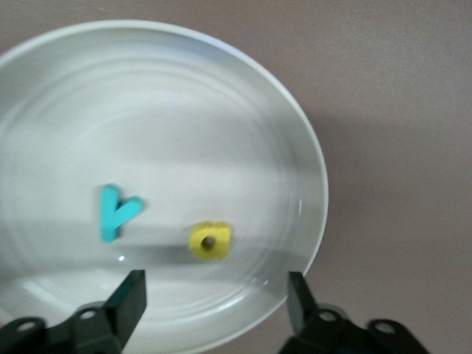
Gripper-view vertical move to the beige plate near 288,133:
Up.
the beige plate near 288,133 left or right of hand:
Right.
